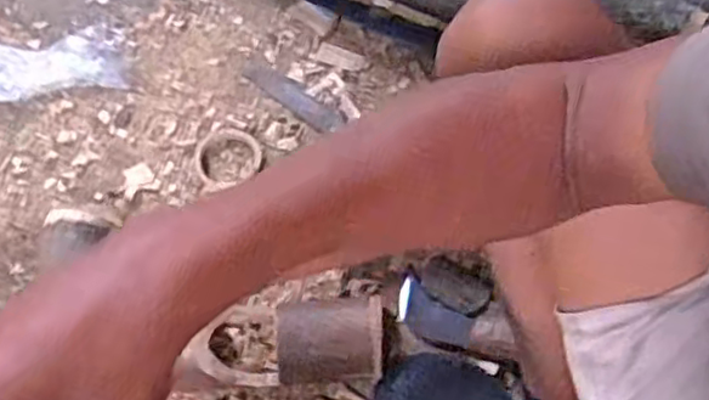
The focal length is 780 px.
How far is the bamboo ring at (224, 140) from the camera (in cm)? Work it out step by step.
Opposite edges: (196, 174), (260, 142)
Physical size: about 8.3 cm
Size in pixels = sqrt((260 - 196)^2 + (174 - 142)^2) = 72 px
Depth = focal length * physical size / size in pixels = 780 * 8.3 / 72 = 89.9 cm
